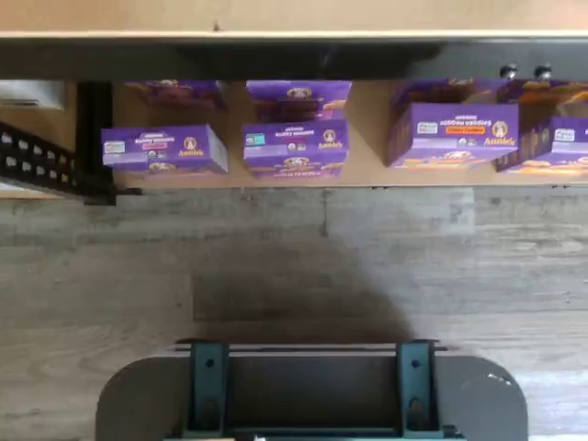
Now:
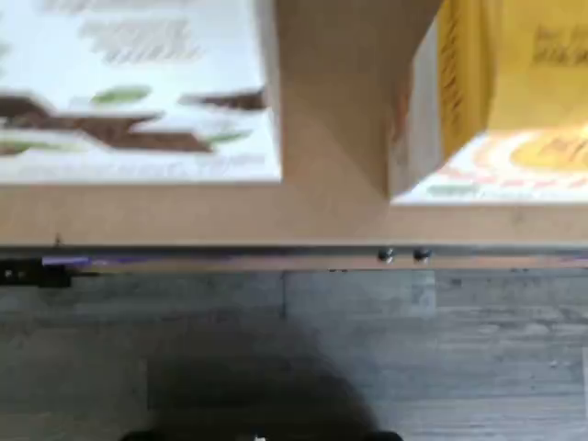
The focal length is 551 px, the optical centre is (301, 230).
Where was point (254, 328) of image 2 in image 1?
[295, 245]
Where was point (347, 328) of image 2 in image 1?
[387, 246]
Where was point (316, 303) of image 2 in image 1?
[356, 222]
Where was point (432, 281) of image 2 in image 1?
[470, 200]
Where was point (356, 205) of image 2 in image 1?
out of view
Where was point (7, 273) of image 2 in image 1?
[63, 178]
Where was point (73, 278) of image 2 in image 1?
[117, 197]
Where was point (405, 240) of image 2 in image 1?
[551, 29]
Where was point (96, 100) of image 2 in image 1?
out of view
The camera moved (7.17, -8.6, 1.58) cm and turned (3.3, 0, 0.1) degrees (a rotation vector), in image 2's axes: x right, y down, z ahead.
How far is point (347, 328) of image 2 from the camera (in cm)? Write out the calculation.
Same point in image 1: (387, 246)
Lens distortion: small
With the camera's turn undone = (387, 246) rotated by (-3.3, 0, -0.1) degrees = (387, 278)
Disparity in y = 278 - 328 = -50 px
Pixels from centre = 278 - 230 = 48 px
Depth = (focal length × move down - pixels from centre × move ahead) / disparity = (551 × (-8.6) - 48 × 1.58) / (-50) = (-4738.6 - 75.84) / (-50) = -4814.44 / (-50) = 96.3 cm
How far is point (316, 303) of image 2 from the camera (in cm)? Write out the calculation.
Same point in image 1: (356, 222)
Lens distortion: small
With the camera's turn undone = (356, 222) rotated by (-3.3, 0, -0.1) degrees = (356, 254)
Disparity in y = 254 - 303 = -49 px
Pixels from centre = 254 - 230 = 24 px
Depth = (focal length × move down - pixels from centre × move ahead) / disparity = (551 × (-8.6) - 24 × 1.58) / (-49) = (-4738.6 - 37.92) / (-49) = -4776.52 / (-49) = 97.5 cm
